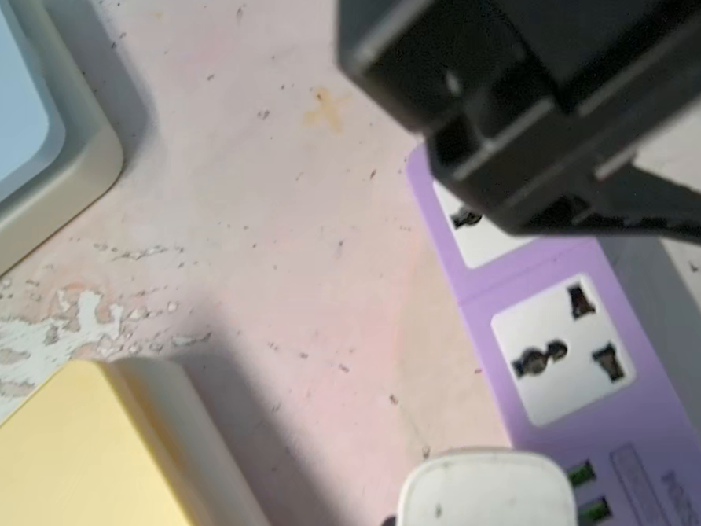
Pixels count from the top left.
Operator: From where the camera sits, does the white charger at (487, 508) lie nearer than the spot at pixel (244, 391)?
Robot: yes
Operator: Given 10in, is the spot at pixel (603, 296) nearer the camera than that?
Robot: yes
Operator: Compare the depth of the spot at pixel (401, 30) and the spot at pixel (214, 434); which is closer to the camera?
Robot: the spot at pixel (401, 30)
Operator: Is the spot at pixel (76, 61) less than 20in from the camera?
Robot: yes
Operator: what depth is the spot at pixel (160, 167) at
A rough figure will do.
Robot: 10in
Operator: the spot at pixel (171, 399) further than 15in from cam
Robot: no
